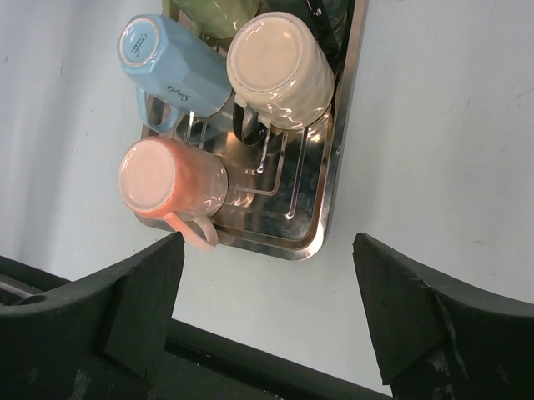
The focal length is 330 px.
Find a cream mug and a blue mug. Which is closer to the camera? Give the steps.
Cream mug: pixel (280, 75), depth ≈ 27.4 cm
Blue mug: pixel (171, 66), depth ≈ 30.6 cm
Comparison: 27.4 < 30.6
Answer: cream mug
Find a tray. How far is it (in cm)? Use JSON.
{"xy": [275, 214], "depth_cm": 36.3}
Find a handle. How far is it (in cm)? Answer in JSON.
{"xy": [165, 125], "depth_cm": 39.9}
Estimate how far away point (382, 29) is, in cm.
33.1
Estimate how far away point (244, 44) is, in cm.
28.9
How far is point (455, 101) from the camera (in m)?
0.304
